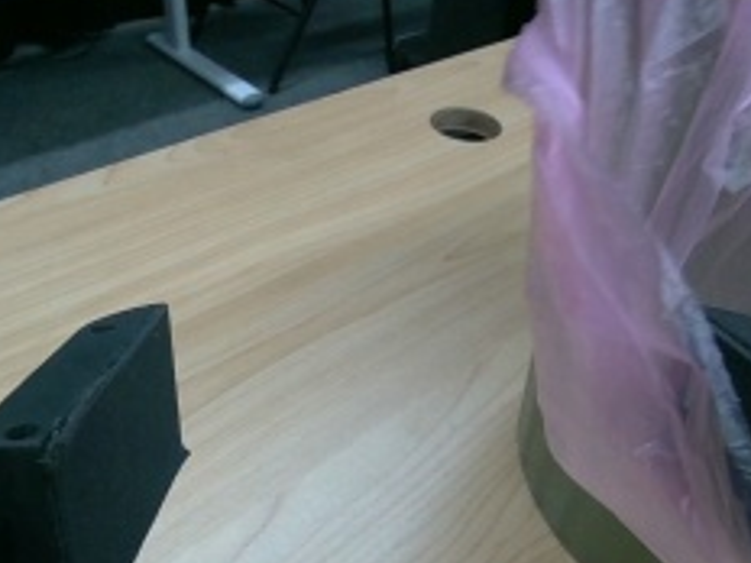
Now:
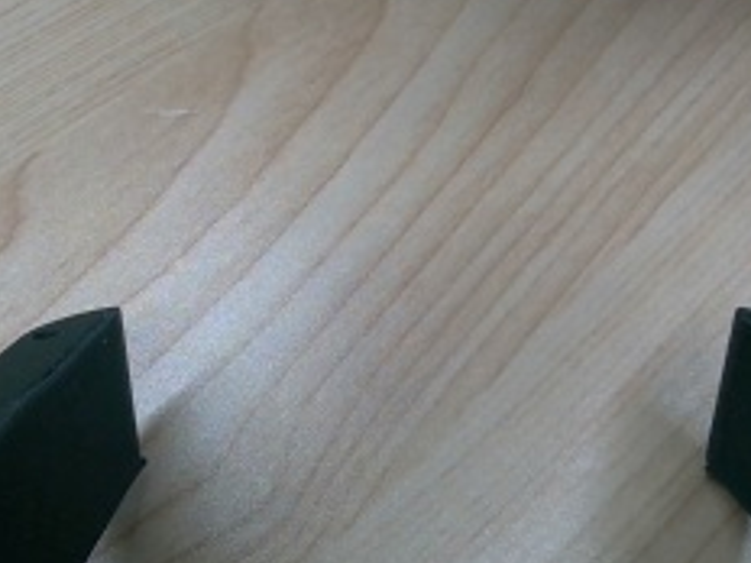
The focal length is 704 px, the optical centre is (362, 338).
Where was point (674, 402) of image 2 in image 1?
out of view
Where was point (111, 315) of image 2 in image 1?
on the gripper
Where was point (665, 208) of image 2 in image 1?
out of view
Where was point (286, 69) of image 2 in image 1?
out of view
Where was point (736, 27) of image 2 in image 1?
out of view
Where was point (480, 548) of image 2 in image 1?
out of view
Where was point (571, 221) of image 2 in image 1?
out of view
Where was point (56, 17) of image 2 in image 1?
out of view
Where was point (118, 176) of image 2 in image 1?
out of view
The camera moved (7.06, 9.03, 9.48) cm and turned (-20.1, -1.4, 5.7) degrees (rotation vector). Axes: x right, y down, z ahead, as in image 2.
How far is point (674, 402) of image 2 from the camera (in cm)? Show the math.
Same point in image 1: out of view, so can't triangulate
Depth: about 10.3 cm
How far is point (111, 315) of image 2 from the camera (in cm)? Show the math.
Same point in image 1: it moves with the camera, so can't triangulate
Depth: about 8.7 cm
